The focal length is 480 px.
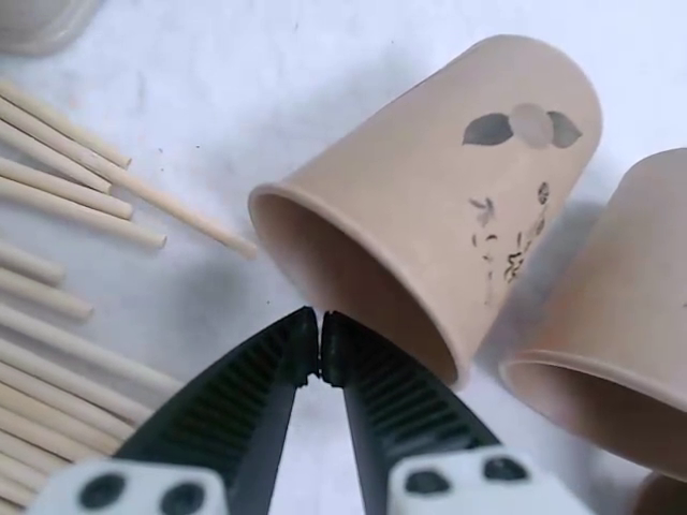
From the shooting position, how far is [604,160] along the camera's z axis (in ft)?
0.65

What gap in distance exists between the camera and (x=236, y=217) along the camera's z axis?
6.69 inches

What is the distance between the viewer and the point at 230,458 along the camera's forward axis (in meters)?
0.08

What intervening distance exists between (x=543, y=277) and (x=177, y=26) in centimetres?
16.5

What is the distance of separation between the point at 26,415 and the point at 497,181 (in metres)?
0.15

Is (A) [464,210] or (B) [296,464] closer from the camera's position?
(A) [464,210]

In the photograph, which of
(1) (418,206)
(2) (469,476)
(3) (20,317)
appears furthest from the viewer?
(3) (20,317)

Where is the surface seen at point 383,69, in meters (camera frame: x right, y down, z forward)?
(0.012, -0.072, 0.186)

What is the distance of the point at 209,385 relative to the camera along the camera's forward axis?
100 mm

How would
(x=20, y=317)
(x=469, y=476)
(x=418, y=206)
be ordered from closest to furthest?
(x=469, y=476), (x=418, y=206), (x=20, y=317)

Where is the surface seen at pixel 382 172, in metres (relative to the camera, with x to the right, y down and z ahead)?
(0.007, -0.020, 0.113)

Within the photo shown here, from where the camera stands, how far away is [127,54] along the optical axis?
0.560 ft

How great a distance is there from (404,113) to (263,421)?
8.6 centimetres

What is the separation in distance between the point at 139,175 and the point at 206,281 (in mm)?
43

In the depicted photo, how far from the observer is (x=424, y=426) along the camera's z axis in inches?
3.52

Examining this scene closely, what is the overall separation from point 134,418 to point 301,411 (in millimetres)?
53

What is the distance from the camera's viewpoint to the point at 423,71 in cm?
18.8

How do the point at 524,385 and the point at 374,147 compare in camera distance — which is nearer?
the point at 374,147

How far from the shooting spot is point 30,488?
0.14 metres

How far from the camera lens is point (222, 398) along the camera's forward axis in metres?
0.10

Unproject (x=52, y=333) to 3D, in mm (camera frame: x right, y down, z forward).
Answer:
(-96, 24, 154)

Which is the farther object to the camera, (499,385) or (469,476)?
(499,385)

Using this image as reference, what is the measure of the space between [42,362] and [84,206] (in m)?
0.05
